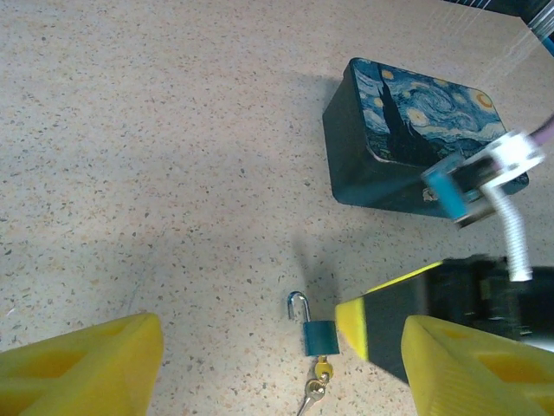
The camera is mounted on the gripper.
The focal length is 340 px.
Order the spot at pixel (508, 330) and the spot at pixel (334, 371) by distance to the camera: which is closest?
Options: the spot at pixel (334, 371) | the spot at pixel (508, 330)
the spot at pixel (508, 330)
Between the spot at pixel (539, 22) and the spot at pixel (508, 330), what's the distance?
Options: 475 millimeters | 905 millimeters
905 millimeters
From the viewpoint of this shot, is the spot at pixel (110, 334) under 100 millimeters away?
Options: Yes | No
Yes
Could you work out the distance between the spot at pixel (110, 334) and the spot at pixel (302, 178)?
Options: 269 millimeters | 124 millimeters | 183 millimeters | 395 millimeters
269 millimeters
What depth does the camera see the spot at pixel (420, 102) at?
Options: 173 millimeters | 324 millimeters
324 millimeters
